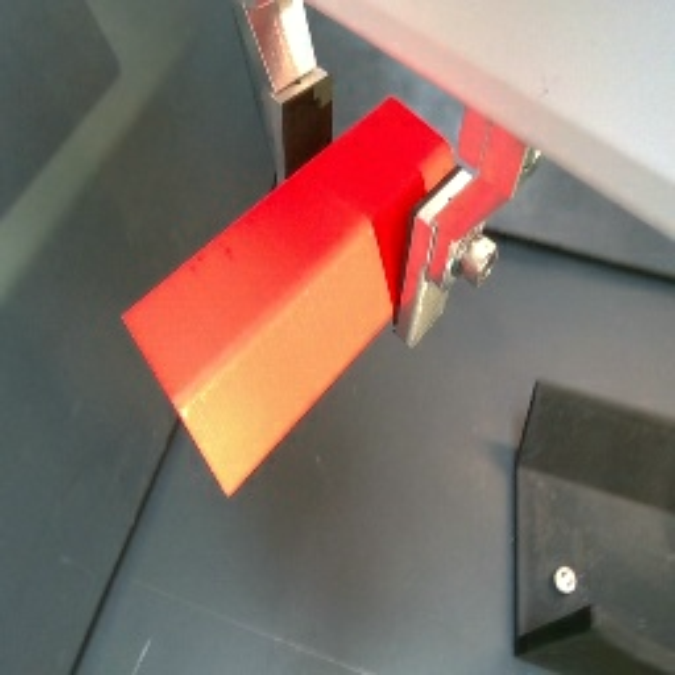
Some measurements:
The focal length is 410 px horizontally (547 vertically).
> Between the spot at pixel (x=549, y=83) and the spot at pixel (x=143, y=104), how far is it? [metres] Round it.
roughly 0.27 m
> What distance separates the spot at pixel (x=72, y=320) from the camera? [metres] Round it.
roughly 0.22 m
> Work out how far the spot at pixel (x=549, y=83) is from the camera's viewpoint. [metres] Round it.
roughly 0.06 m
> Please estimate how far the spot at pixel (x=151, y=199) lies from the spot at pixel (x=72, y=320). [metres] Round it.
roughly 0.08 m
